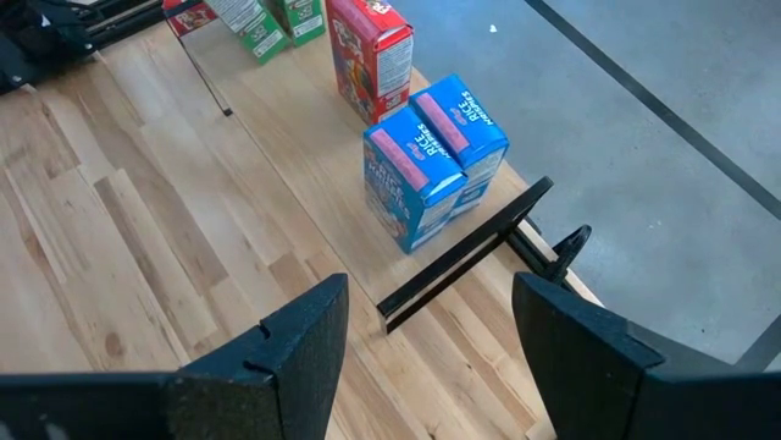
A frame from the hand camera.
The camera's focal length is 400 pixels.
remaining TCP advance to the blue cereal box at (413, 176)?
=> 6.4 inches
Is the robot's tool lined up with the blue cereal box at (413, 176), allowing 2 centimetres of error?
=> yes
